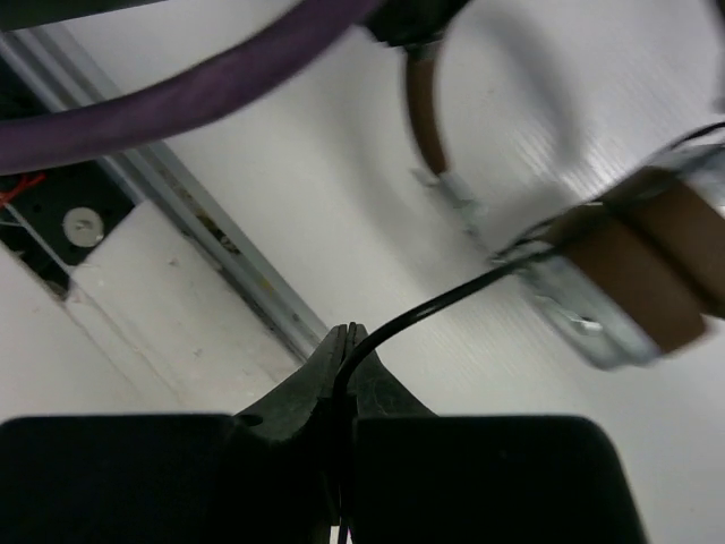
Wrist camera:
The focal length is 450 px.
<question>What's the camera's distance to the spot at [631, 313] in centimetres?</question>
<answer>17.3 centimetres</answer>
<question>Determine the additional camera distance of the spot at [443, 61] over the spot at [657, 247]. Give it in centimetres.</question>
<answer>12.2 centimetres</answer>
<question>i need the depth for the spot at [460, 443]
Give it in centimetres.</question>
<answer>3.2 centimetres</answer>
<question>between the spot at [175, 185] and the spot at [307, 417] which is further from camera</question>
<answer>the spot at [175, 185]</answer>
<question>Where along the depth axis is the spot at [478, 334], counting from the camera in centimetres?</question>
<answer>31.5 centimetres</answer>
